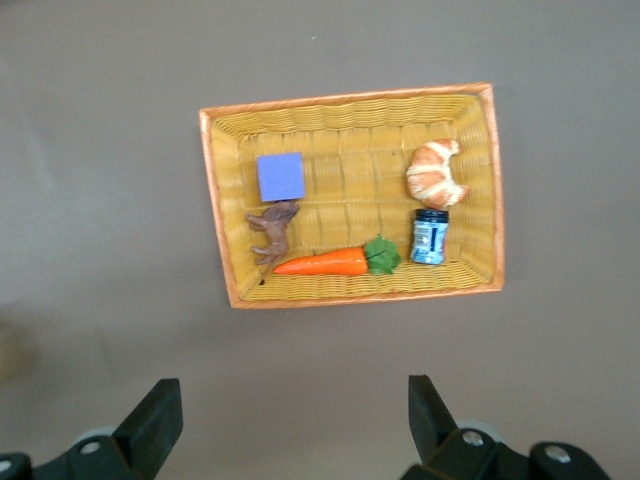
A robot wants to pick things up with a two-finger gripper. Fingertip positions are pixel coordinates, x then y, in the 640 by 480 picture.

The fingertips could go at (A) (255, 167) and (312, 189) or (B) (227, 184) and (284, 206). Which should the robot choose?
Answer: A

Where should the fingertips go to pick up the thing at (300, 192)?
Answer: [[255, 180], [311, 175]]

